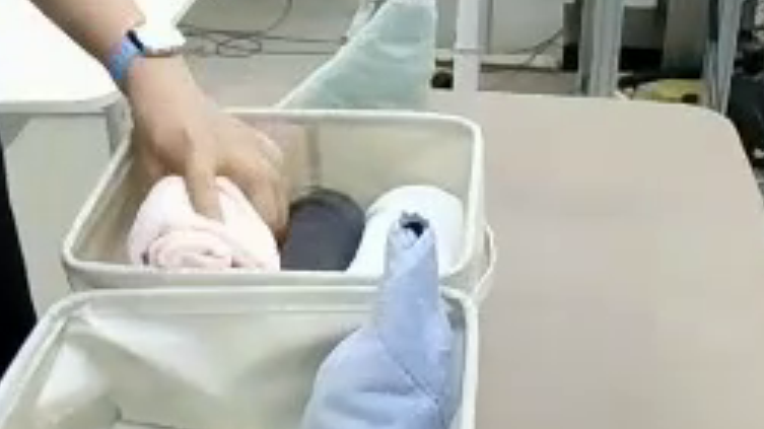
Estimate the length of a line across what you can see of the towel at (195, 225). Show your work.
Physical size ≈ 9.3 cm
Opposite edges: (132, 225), (266, 225)
Size in pixels = 266 − 132 = 134 px
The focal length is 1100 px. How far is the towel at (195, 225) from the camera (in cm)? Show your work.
Depth = focal length × physical size / size in pixels = 1100 × 9.3 / 134 = 76.3 cm
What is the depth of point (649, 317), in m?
0.885
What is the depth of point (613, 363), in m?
0.841
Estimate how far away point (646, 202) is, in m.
1.041
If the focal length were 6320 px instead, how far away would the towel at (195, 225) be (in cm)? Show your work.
Depth = focal length × physical size / size in pixels = 6320 × 9.3 / 134 = 438.6 cm
